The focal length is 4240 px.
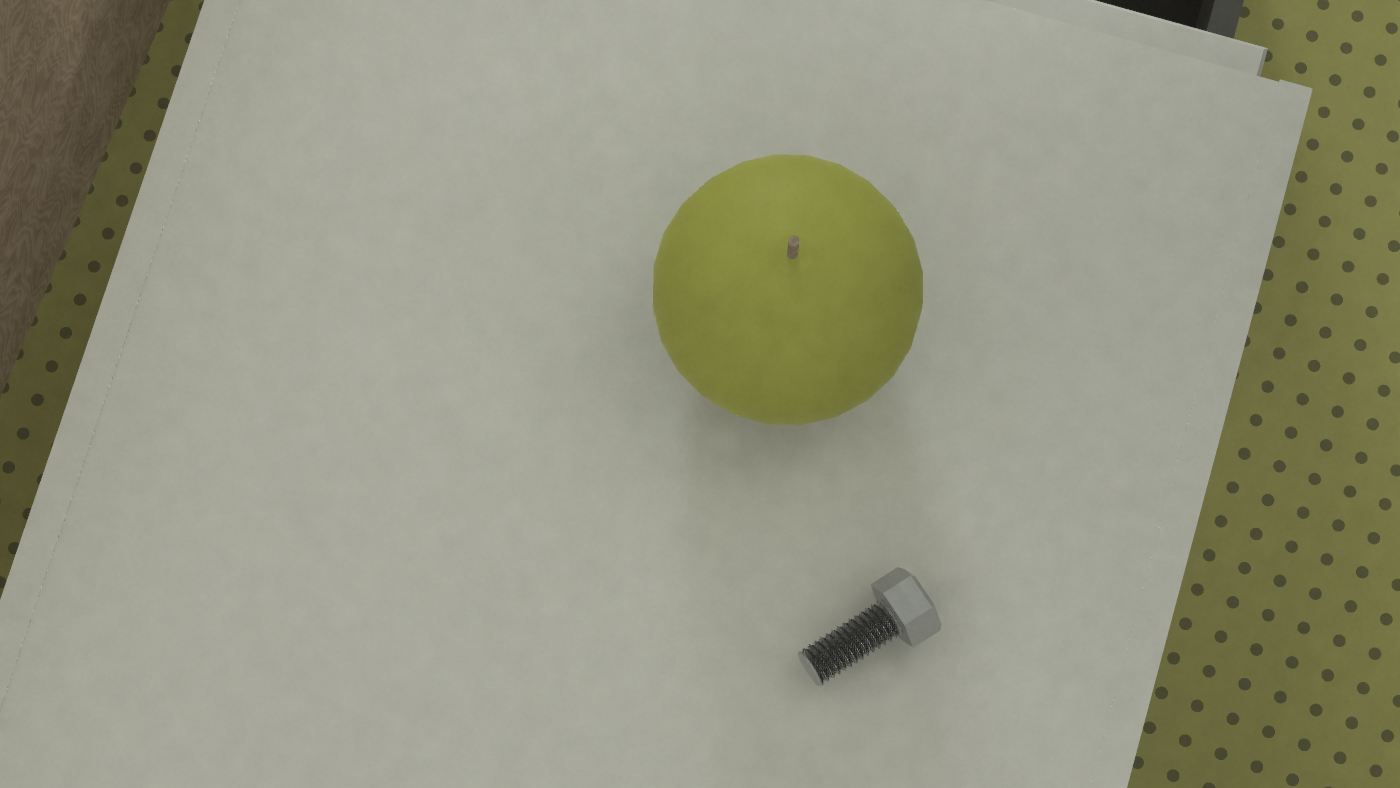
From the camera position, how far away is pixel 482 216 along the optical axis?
102.2 cm

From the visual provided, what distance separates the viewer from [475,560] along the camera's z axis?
3.280 feet

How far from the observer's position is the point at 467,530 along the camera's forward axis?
1002mm

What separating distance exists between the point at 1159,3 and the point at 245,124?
1.259 ft

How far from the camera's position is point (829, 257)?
96.1cm

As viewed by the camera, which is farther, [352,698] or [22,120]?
[22,120]

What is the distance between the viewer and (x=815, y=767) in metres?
0.989

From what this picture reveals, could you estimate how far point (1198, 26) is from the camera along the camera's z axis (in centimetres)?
128.4

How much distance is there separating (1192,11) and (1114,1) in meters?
0.024

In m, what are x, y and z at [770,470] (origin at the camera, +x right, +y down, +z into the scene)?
(0.017, 0.018, 1.007)

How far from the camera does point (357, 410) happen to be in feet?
3.310

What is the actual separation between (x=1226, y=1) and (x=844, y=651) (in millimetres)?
308

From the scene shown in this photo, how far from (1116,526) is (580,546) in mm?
127

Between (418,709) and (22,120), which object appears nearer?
(418,709)

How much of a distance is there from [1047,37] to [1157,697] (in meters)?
0.295

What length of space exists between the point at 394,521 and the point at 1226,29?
1.090ft

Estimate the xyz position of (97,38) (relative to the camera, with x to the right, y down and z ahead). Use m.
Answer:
(-0.177, -0.104, 1.244)

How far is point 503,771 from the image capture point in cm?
98.7

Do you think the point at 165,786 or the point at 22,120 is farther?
the point at 22,120

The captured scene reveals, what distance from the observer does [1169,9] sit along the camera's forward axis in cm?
131.0

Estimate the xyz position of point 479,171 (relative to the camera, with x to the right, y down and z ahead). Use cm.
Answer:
(-5.3, -5.4, 102.5)
